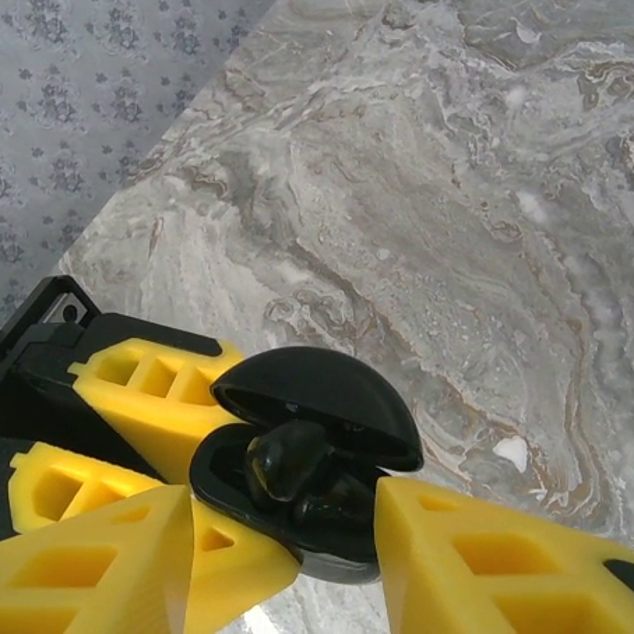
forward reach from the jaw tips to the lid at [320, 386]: 2.3 centimetres
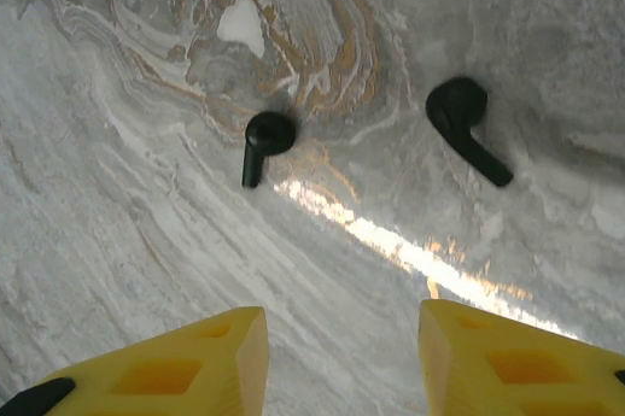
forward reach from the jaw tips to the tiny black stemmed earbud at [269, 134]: 7.3 centimetres
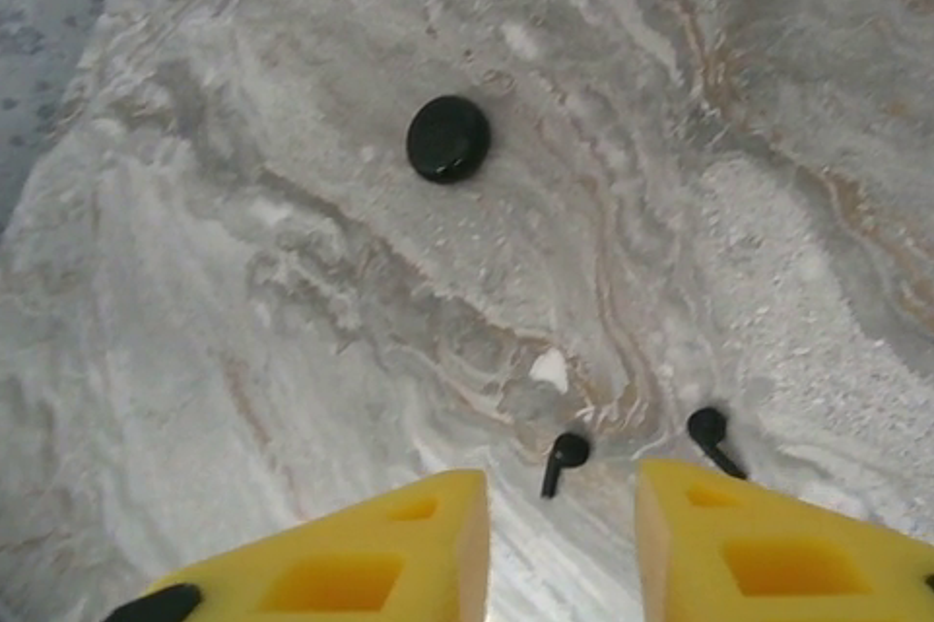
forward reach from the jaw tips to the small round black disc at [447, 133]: 30.7 centimetres
